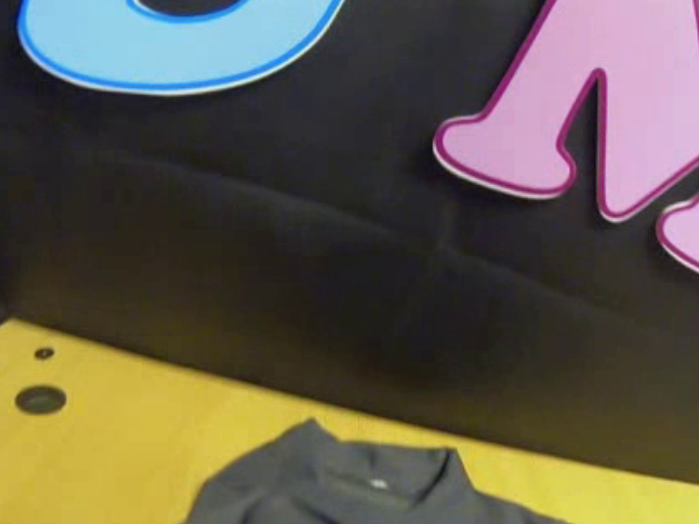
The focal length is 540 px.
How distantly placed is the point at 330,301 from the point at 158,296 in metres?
0.18

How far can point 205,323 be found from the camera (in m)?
0.53

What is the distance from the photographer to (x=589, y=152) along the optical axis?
1.303 ft

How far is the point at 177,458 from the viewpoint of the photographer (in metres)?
0.44

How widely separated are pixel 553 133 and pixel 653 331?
24.9 centimetres

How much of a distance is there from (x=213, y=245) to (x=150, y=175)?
94mm

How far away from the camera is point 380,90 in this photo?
398 mm

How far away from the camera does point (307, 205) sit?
44.8cm

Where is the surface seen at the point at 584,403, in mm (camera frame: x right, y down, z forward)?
(257, 168, 520)

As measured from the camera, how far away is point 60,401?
0.47m

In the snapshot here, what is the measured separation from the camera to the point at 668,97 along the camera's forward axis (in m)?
0.37

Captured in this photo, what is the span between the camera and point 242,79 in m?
0.40

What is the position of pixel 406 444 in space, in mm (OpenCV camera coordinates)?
(60, 223, 539)

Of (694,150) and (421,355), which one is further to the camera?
(421,355)

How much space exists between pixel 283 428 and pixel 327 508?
0.17 meters

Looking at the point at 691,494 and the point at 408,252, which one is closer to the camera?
the point at 408,252

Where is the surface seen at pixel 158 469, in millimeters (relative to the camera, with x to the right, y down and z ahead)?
(-175, 195, 416)

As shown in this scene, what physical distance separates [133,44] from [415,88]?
0.763 ft

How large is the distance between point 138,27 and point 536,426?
605 millimetres

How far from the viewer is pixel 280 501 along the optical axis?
1.185 ft

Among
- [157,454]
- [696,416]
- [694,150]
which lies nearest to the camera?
[694,150]

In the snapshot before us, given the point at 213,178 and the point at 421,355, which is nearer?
the point at 213,178

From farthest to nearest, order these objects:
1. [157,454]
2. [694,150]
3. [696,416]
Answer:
[696,416], [157,454], [694,150]
